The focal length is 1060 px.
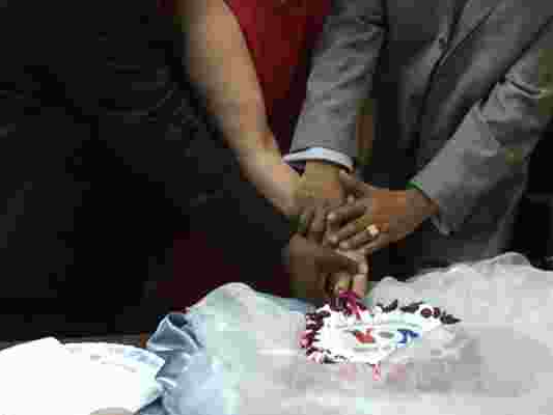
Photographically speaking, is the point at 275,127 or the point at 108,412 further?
the point at 275,127

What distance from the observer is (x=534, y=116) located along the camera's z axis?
190 cm

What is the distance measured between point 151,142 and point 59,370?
422 mm

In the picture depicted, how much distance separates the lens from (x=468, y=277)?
1656mm

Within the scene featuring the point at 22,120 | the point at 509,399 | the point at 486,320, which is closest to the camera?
the point at 509,399

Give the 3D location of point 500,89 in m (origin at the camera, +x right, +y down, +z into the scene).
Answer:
(0.41, -0.22, 1.90)

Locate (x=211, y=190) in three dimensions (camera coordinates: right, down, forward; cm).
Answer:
(-11, -3, 178)

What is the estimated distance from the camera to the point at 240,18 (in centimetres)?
188

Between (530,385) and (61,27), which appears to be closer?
(530,385)

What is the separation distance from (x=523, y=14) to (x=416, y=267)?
55cm

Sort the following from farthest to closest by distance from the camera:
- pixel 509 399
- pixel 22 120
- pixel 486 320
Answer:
pixel 22 120
pixel 486 320
pixel 509 399

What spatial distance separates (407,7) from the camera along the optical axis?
1932 mm

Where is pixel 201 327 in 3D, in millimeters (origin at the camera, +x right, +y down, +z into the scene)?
(-102, 165, 1485)

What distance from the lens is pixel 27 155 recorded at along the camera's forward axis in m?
1.82

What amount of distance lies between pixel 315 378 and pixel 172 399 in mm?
189

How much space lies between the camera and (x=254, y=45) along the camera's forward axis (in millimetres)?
1897

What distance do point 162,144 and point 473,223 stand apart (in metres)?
0.66

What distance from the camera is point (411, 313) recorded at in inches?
61.2

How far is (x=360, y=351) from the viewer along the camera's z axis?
56.7 inches

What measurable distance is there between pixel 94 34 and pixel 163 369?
55 centimetres

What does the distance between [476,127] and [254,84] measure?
411mm

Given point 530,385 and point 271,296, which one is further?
point 271,296

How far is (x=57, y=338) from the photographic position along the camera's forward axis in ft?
5.86
